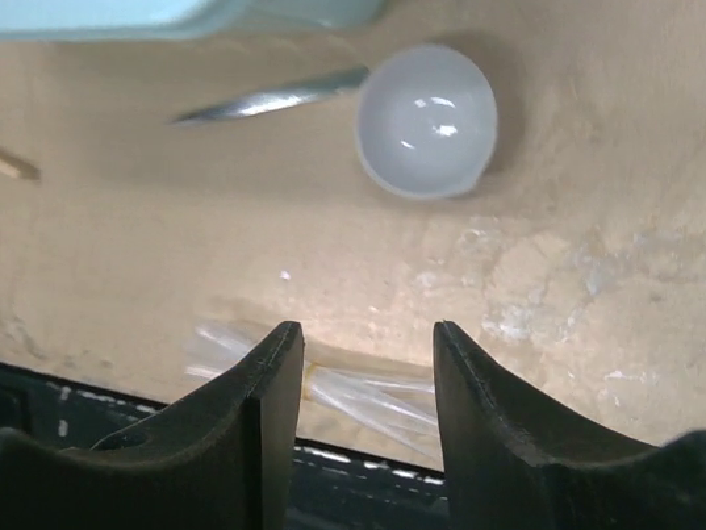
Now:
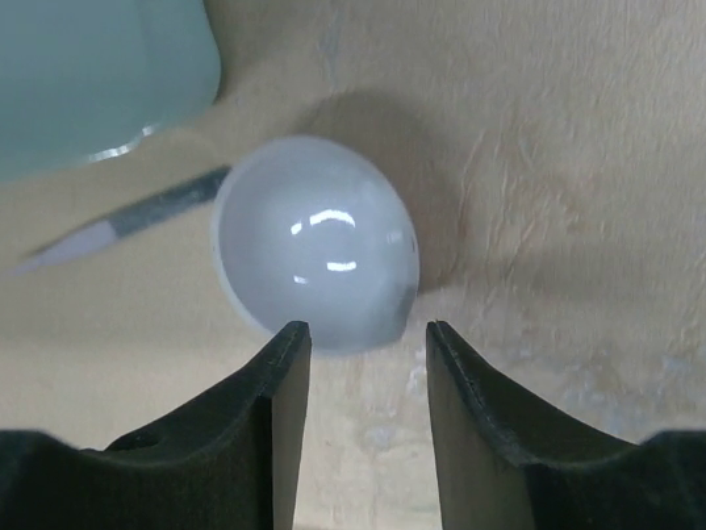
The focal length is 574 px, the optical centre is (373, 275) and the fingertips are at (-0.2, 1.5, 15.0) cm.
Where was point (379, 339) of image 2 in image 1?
[455, 191]
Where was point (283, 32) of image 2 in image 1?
out of view
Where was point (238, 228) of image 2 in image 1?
[379, 99]
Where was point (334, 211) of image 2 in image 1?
[447, 100]
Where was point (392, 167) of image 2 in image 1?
[491, 79]
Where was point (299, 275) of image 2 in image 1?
[409, 142]
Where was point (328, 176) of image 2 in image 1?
[449, 76]
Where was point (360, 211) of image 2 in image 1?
[463, 103]
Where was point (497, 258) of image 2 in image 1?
[540, 155]
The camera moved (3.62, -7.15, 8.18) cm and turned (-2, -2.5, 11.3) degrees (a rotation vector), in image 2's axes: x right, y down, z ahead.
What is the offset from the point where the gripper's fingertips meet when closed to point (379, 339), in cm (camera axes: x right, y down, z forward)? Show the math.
In image 1: (455, 191)
Lens distortion: small
Without the rotation = (455, 191) rotated by (2, 2.5, -11.3) degrees = (461, 153)
Parallax in y = 153 - 339 = -186 px
Pixels from centre = 153 - 275 = -122 px
Depth = (focal length × move down - pixels from centre × move ahead) / parallax = (574 × (-7.15) - (-122) × 8.18) / (-186) = (-4104.1 - (-997.96)) / (-186) = -3106.14 / (-186) = 16.7 cm
Right of the camera = (x - centre x) × depth / focal length = (379 - 373) × 16.7 / 574 = 0.2 cm
Down from the camera = (y - centre y) × depth / focal length = (339 - 275) × 16.7 / 574 = 1.9 cm
From the fingertips = (right, down, depth) - fingertips = (0.2, 1.9, 16.7) - (-0.2, 1.5, 15.0) = (0.4, 0.4, 1.7) cm
If I closed now, would that point be between the fingertips? maybe
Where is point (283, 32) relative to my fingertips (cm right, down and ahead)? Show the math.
In image 1: out of view, so can't triangulate
Estimated depth ≈ 16.9 cm
Right of the camera = (x - centre x) × depth / focal length = (283 - 373) × 16.9 / 574 = -2.6 cm
Down from the camera = (y - centre y) × depth / focal length = (32 - 275) × 16.9 / 574 = -7.2 cm
From the fingertips = (right, down, depth) - fingertips = (-2.6, -7.2, 16.9) - (-0.2, 1.5, 15.0) = (-2.4, -8.7, 1.9) cm
If I closed now, would that point be between the fingertips? no
